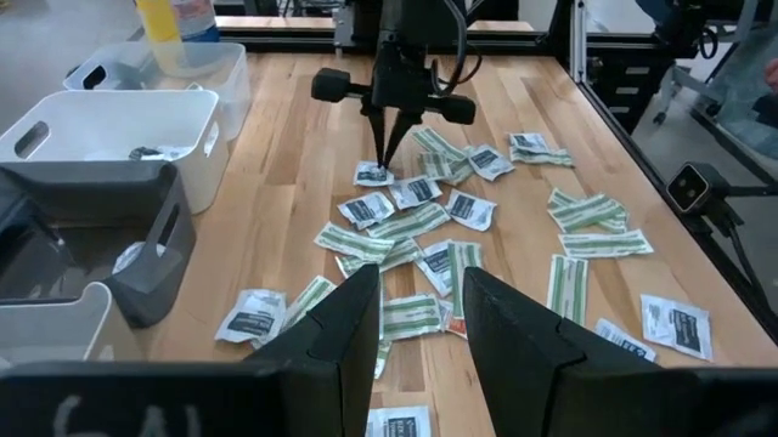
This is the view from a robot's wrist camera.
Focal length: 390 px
Report the distance the green-and-white strip packet @ (568, 277) lies ahead of the fingertips along the gripper's heading. Give it in cm. Tell me briefly. About 24.9 centimeters, forward only.
How far ahead of your fingertips is the white packet @ (676, 323), counting only the way the gripper faces? Give it in cm. Tell me briefly. Approximately 20.5 centimeters.
What is the two-direction offset between the gripper axis and the white packet @ (676, 323)? Give it in cm. Tell me briefly. Just 24.8 centimeters to the right and 15.2 centimeters down.
State the lateral offset of the green-and-white strip packet @ (568, 277) with respect to the gripper tips. Give it in cm. Tell me briefly. Estimate: 16.3 centimeters to the right.
